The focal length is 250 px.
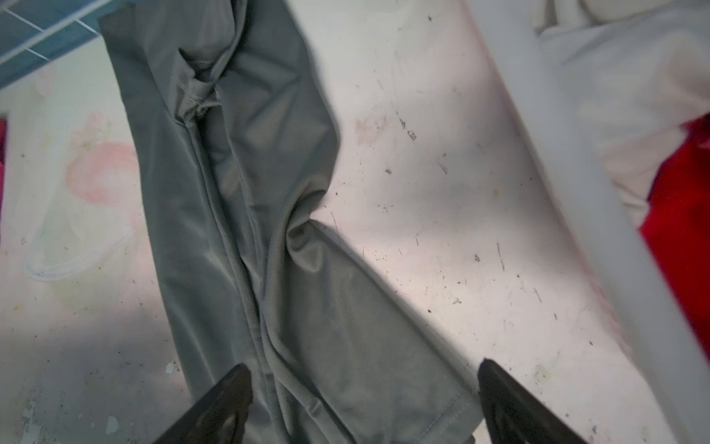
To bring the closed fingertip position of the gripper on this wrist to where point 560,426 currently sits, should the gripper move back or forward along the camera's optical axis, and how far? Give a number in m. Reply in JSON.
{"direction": "back", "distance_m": 0.030}

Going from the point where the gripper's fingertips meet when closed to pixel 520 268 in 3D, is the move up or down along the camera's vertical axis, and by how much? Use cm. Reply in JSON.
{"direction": "up", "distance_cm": 2.7}

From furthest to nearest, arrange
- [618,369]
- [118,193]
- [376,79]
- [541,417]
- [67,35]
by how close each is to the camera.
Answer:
1. [67,35]
2. [118,193]
3. [376,79]
4. [618,369]
5. [541,417]

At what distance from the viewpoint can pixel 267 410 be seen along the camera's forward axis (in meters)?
0.213

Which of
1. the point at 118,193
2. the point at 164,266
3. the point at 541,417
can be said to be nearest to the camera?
the point at 541,417

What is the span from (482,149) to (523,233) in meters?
0.064

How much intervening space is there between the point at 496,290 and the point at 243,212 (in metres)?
0.223

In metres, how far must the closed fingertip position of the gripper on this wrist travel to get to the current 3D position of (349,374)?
0.118

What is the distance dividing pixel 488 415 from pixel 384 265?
121 millimetres

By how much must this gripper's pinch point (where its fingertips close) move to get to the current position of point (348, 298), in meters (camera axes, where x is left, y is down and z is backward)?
(0.009, 0.000, -0.108)

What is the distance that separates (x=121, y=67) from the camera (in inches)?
11.85

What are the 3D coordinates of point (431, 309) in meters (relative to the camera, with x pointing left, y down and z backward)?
(-0.052, 0.054, -0.186)

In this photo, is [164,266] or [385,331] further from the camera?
[164,266]

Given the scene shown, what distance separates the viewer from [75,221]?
1.045 feet

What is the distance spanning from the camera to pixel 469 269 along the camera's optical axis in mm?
181

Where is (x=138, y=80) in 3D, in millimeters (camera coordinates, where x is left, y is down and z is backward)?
(262, -167, -294)

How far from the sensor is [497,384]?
0.262 ft

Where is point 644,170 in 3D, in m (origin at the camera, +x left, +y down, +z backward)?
(-0.135, -0.028, -0.119)

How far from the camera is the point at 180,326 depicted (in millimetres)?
238

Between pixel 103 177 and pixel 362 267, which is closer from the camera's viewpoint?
pixel 362 267

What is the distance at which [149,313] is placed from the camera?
266mm

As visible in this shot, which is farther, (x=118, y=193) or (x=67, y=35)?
(x=67, y=35)

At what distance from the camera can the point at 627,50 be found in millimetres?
94

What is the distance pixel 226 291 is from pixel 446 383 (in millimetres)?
202

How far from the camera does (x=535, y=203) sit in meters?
0.172

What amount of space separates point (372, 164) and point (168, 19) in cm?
29.2

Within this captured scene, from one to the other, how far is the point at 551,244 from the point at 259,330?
0.772 ft
